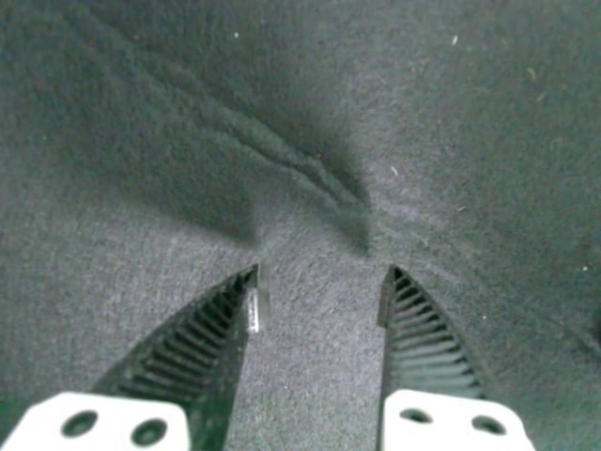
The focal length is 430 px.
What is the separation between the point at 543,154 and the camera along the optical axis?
12.6cm

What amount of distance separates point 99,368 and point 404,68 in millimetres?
131

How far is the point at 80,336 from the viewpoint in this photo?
0.13 metres

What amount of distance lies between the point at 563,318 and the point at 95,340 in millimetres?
150

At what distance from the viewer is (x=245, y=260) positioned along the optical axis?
5.13 inches

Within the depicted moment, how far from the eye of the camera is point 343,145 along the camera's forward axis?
123mm

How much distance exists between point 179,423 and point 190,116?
0.08m

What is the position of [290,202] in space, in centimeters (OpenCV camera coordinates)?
(0.0, -0.5, 12.6)

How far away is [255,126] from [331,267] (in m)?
0.05

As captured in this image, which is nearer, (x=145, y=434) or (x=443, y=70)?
(x=145, y=434)

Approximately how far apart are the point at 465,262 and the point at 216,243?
0.252 feet

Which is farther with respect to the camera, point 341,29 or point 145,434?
point 341,29

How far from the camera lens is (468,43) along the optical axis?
0.387 ft

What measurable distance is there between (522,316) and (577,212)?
0.04 metres

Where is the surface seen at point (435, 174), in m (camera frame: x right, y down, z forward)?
(0.042, -0.013, 0.126)

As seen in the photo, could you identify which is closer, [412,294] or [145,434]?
[145,434]

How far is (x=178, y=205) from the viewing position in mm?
125

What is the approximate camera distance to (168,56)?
0.380 ft

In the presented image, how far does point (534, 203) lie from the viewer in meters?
0.13

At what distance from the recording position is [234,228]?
0.13 meters

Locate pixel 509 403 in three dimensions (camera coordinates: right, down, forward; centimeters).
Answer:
(7.4, 6.2, 14.5)
